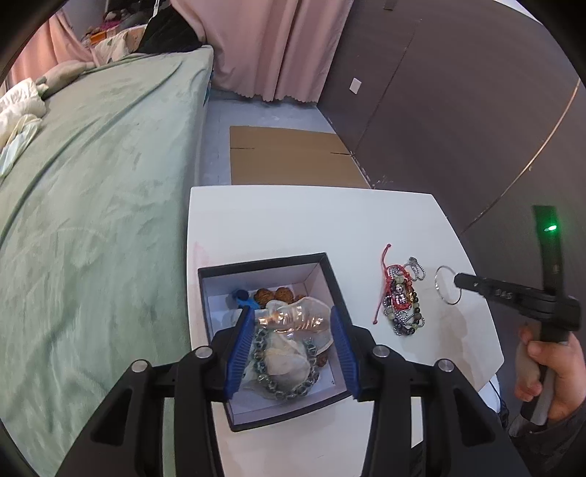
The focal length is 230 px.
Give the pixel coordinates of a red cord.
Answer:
(401,297)

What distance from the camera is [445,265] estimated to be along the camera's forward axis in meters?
0.304

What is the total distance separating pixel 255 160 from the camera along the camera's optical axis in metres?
1.008

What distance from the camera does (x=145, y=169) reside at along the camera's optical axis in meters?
0.267

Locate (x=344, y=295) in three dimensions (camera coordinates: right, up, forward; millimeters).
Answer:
(56, -48, 239)

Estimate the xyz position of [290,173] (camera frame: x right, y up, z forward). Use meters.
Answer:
(-0.014, 0.363, 1.008)

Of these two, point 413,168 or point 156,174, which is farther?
point 413,168

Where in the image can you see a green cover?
(92, 184)

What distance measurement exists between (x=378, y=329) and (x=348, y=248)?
10.5cm

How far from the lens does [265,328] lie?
0.168m

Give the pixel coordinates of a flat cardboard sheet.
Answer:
[289, 156]

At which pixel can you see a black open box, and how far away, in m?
[216, 273], 0.159 m

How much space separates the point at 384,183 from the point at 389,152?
15.8cm

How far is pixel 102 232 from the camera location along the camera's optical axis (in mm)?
199

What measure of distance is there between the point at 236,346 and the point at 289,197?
0.236m

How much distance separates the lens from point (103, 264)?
182 mm

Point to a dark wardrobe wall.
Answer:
(458, 92)

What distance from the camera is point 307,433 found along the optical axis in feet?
0.499

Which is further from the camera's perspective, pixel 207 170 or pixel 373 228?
pixel 207 170

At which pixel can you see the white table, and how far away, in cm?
(293, 220), 27.4 cm

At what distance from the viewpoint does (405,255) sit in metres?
0.293

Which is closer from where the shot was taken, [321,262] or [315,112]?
[321,262]

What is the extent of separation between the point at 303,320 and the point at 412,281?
0.587 ft
